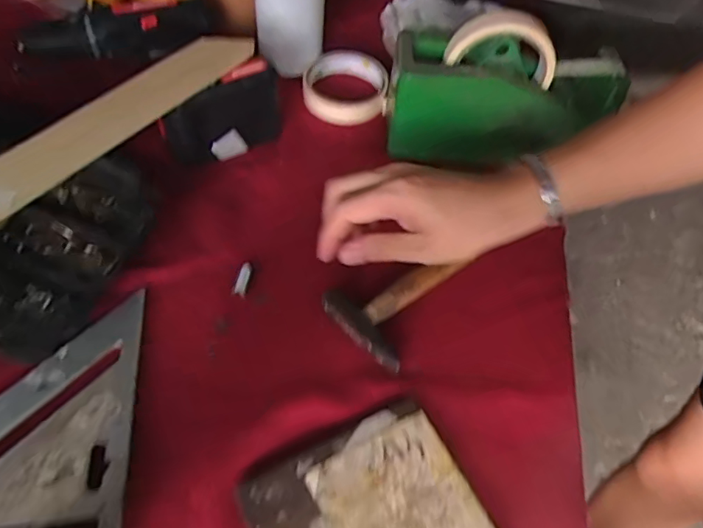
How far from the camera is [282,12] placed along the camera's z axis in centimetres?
51.2

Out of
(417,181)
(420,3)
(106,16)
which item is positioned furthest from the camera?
(420,3)

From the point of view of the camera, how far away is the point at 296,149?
0.503 meters

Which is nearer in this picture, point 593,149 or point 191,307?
point 593,149

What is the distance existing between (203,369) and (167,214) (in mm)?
129

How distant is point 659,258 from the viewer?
1401 mm

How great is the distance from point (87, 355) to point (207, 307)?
0.087m

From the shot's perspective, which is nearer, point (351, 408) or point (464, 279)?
point (351, 408)

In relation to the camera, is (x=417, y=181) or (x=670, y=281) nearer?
(x=417, y=181)

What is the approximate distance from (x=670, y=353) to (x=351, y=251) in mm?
1185

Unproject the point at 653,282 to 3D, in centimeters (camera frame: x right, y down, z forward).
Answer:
(77.6, 4.6, 136.5)

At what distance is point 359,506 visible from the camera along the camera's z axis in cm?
31.9

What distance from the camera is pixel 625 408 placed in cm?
120.4

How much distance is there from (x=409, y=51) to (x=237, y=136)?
0.170 metres

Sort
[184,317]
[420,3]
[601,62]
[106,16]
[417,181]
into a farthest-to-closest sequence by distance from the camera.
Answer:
[420,3] → [106,16] → [601,62] → [184,317] → [417,181]

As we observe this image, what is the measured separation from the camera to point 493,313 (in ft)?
1.353

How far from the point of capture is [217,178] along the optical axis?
1.525 feet

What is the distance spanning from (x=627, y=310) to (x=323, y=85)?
3.582 ft

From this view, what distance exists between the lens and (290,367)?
37.8 centimetres

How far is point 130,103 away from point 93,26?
0.183 metres

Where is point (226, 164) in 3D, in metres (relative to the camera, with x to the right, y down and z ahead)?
(-0.113, -0.091, 0.482)

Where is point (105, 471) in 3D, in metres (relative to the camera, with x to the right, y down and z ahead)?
(-0.147, 0.124, 0.317)

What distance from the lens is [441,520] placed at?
1.041ft
